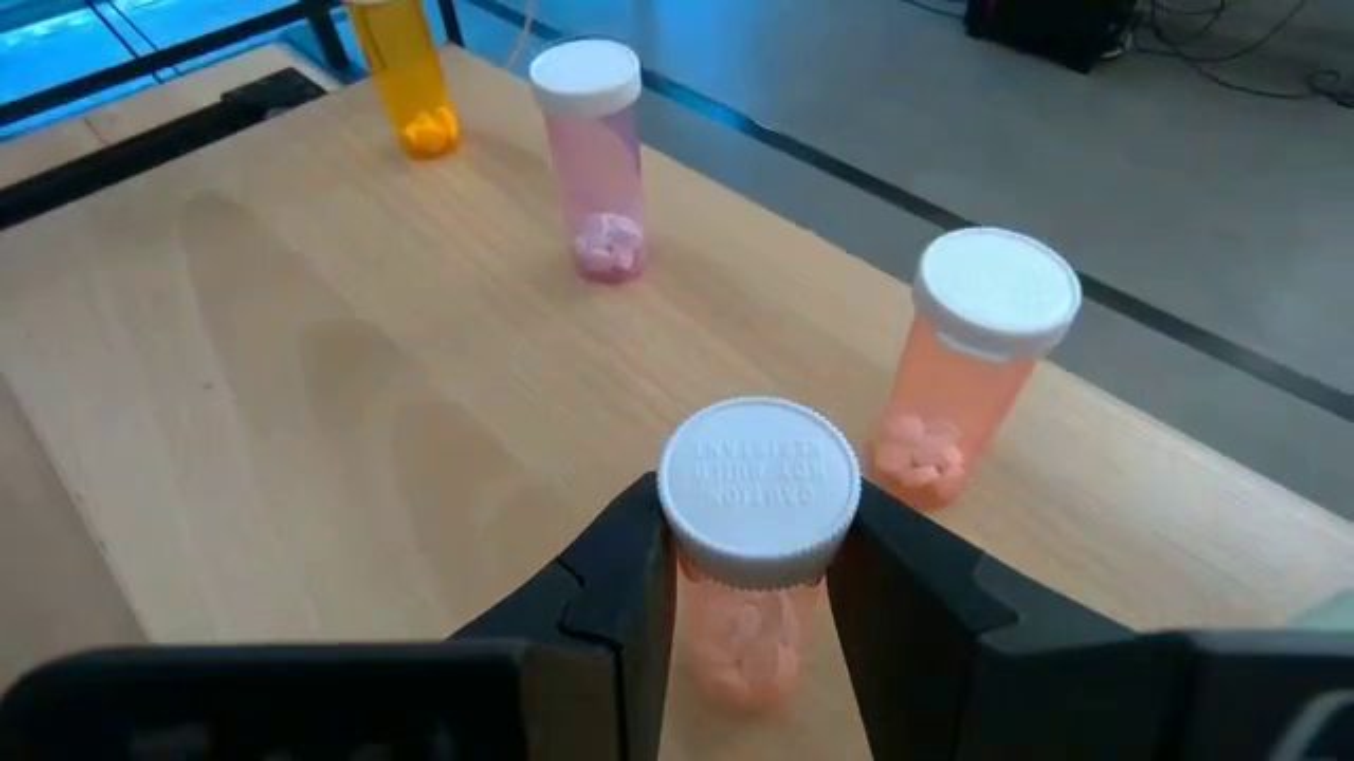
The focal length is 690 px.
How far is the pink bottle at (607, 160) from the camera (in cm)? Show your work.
Physical size ≈ 2.3 cm
Edges: (553, 162), (640, 159)
Size in the image = sqrt((640 - 553)^2 + (162 - 159)^2) = 87 px
Depth = focal length * physical size / size in the image = 690 * 2.3 / 87 = 18.2 cm
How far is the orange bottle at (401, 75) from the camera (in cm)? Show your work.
Physical size ≈ 2.2 cm
Edges: (375, 84), (439, 64)
Size in the image = sqrt((439 - 375)^2 + (84 - 64)^2) = 67 px
Depth = focal length * physical size / size in the image = 690 * 2.2 / 67 = 22.7 cm
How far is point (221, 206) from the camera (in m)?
0.23
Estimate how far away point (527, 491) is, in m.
0.16
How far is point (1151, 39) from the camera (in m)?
2.28
